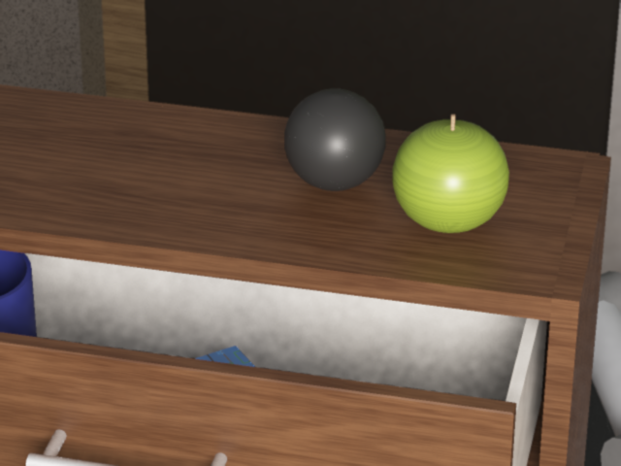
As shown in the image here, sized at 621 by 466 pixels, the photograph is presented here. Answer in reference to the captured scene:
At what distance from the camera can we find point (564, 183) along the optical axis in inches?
58.22

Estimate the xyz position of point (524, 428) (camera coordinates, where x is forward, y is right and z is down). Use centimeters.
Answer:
(141.0, 13.5, 12.4)

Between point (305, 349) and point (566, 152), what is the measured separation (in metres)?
0.223

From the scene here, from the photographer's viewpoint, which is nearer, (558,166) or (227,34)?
(558,166)

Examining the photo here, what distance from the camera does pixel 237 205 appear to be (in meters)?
1.453

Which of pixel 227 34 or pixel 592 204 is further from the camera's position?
pixel 227 34

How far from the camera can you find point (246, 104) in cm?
371.6

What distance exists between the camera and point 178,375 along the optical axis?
1.336m

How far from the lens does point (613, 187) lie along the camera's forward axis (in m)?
3.529

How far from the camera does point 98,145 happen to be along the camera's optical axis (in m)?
1.518

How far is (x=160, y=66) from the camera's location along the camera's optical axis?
373.0 cm

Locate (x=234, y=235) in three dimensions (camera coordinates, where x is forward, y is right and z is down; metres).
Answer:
(1.422, -0.049, 0.002)

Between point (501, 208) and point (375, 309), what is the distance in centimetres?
11.6

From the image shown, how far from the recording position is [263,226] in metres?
1.431

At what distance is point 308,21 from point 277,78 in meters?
0.124

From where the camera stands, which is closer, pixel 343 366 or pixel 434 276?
pixel 434 276

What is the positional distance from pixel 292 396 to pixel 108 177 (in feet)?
0.790

